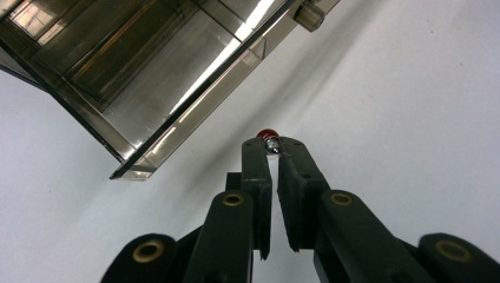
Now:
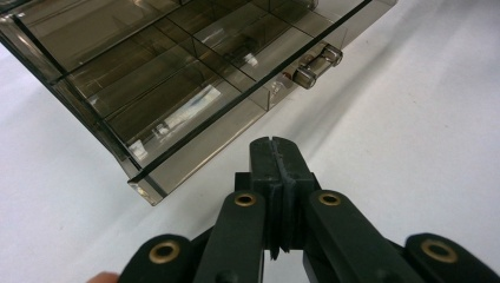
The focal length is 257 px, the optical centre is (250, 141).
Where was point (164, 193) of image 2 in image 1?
[154, 169]
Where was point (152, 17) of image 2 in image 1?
out of view
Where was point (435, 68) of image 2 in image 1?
out of view
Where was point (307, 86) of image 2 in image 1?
[312, 29]
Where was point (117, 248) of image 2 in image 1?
[113, 209]
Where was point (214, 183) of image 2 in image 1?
[204, 137]
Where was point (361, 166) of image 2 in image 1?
[362, 114]
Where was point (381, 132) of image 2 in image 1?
[388, 73]
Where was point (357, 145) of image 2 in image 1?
[361, 89]
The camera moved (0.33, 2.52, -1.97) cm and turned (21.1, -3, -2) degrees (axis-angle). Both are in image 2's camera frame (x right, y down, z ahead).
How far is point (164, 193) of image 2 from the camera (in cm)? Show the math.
Same point in image 1: (154, 169)
Lens distortion: small
With the camera's turn undone = (154, 169) rotated by (-21.1, 3, 2) degrees = (156, 268)
Parallax in y = 268 - 193 = 75 px
Pixels from centre = 268 - 141 = 127 px
Depth = (focal length × move down - pixels from centre × move ahead) / parallax = (257 × 2.52 - 127 × (-1.97)) / 75 = (647.64 - (-250.19)) / 75 = 897.83 / 75 = 12.0 cm
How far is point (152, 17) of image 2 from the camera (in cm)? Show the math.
Same point in image 1: out of view, so can't triangulate
Depth ≈ 13.9 cm
